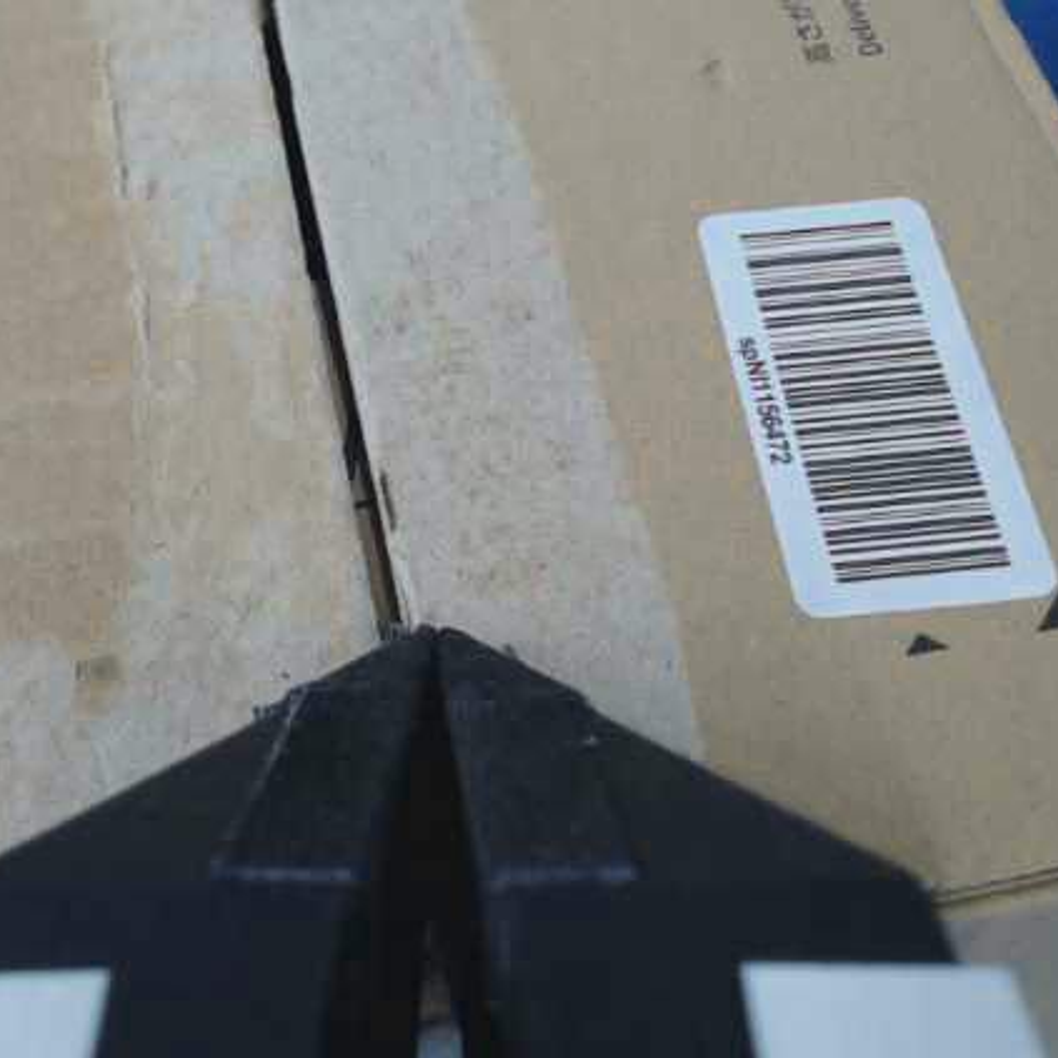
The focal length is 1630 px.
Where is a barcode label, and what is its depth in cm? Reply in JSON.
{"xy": [896, 493], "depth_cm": 18.0}
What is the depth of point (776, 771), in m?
0.163
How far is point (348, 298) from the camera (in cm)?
19.6
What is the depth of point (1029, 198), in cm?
20.2
